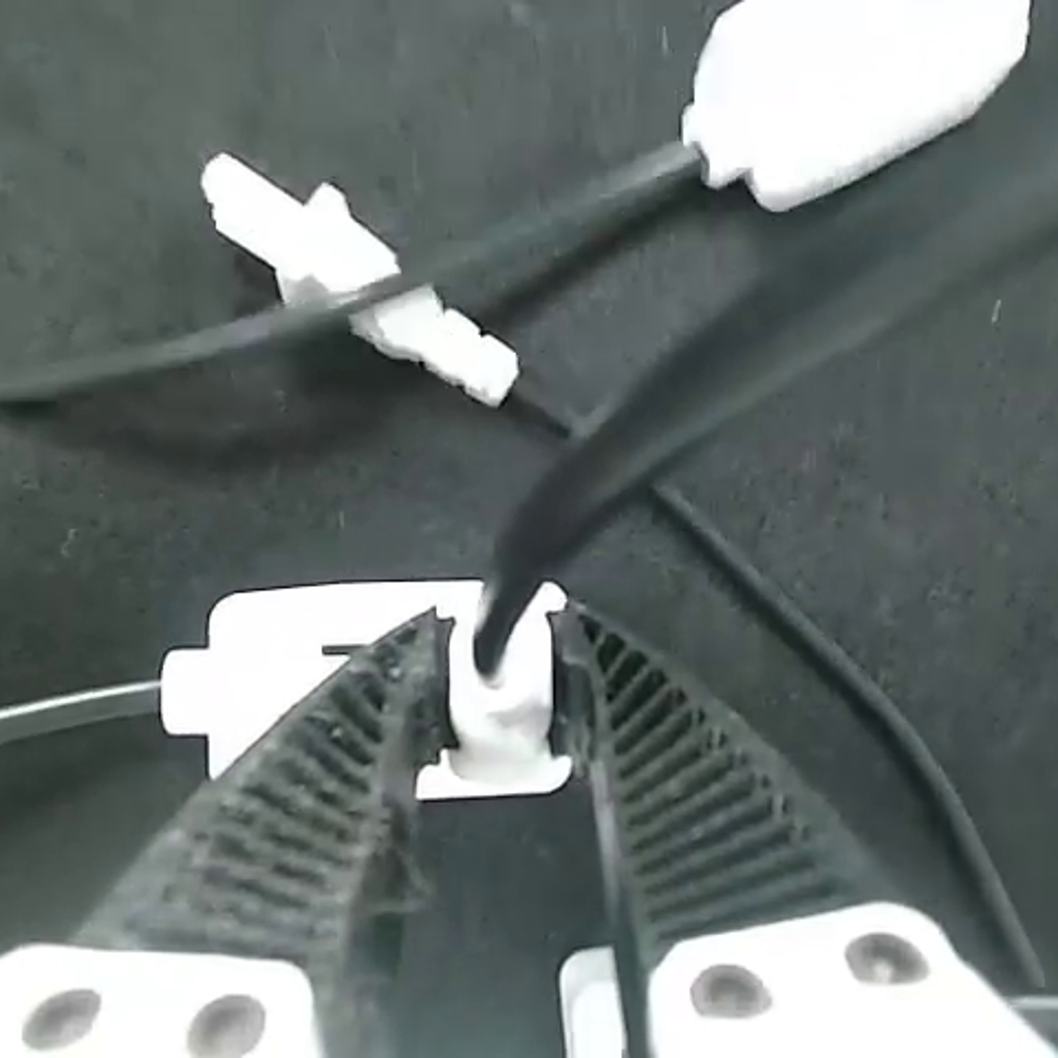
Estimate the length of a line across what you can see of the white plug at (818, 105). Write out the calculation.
Actual size ≈ 5.0 cm
Edges: (688, 105), (979, 105)
Size in pixels = 979 - 688 = 291 px
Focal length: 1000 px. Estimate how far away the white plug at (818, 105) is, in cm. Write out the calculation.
Depth = focal length · actual size / size in pixels = 1000 · 5.0 / 291 = 17.2 cm
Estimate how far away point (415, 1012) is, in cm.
14.8
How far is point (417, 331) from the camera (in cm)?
15.4
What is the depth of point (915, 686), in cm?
16.2
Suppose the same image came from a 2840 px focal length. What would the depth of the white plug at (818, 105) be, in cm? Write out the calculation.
Depth = focal length · actual size / size in pixels = 2840 · 5.0 / 291 = 48.8 cm
